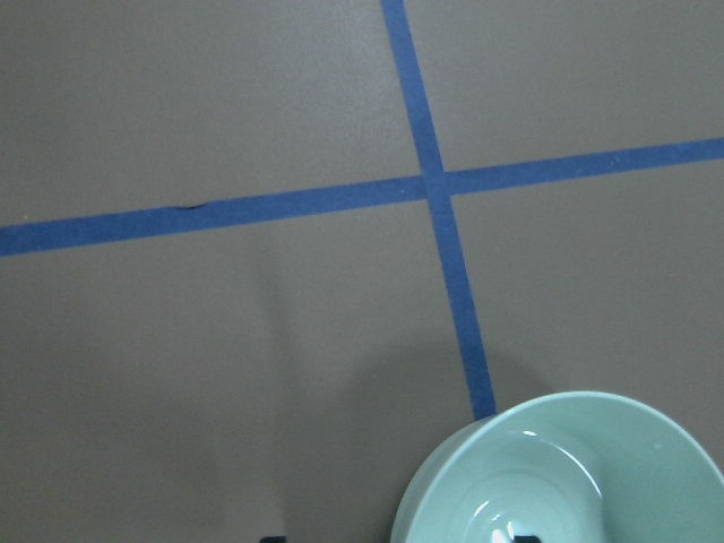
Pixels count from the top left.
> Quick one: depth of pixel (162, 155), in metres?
0.189 m.
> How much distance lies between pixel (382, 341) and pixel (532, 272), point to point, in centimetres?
7.0 cm.
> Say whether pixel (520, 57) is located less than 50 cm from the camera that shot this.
Yes.
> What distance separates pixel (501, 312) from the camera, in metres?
0.210 m.
